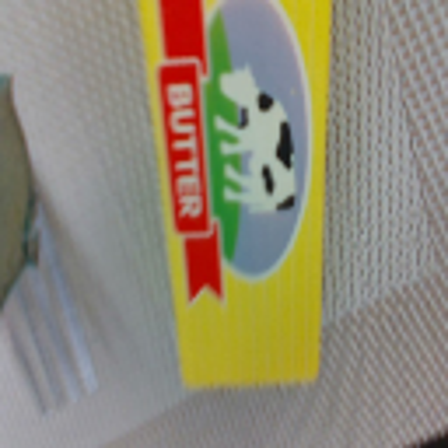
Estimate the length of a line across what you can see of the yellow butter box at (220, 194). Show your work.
Real size ≈ 3.0 cm
Opposite edges: (162, 194), (323, 194)
Size in pixels = 323 - 162 = 161 px
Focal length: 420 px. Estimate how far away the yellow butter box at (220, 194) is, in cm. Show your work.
Depth = focal length * real size / size in pixels = 420 * 3.0 / 161 = 7.8 cm
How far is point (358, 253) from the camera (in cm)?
10.0
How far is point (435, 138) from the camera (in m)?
0.093
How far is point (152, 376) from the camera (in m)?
0.112
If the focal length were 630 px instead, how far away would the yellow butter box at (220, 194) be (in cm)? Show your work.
Depth = focal length * real size / size in pixels = 630 * 3.0 / 161 = 11.7 cm
